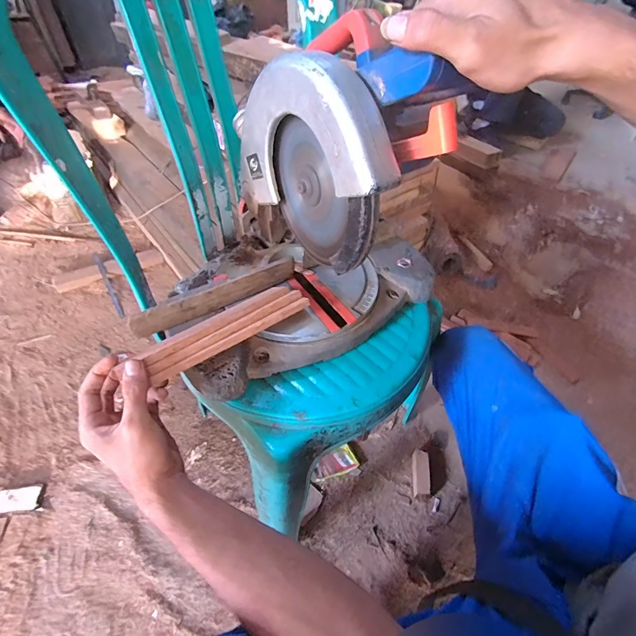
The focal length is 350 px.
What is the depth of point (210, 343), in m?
0.40
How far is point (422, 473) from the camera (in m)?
0.77
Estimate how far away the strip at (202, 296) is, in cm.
45.1
